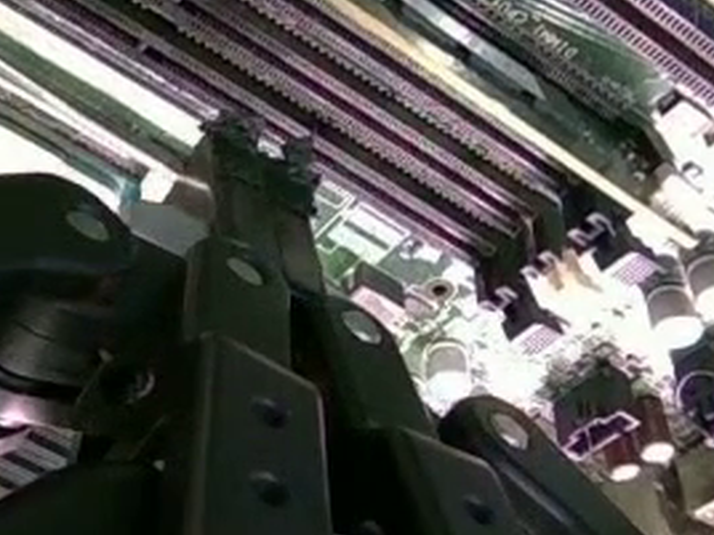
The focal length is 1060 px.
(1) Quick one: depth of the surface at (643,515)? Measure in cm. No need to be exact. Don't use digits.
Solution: twenty-three centimetres
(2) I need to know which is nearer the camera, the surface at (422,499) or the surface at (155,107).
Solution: the surface at (422,499)
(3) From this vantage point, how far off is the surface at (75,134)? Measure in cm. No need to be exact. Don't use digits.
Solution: seventeen centimetres
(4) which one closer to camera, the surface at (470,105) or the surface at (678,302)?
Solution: the surface at (470,105)
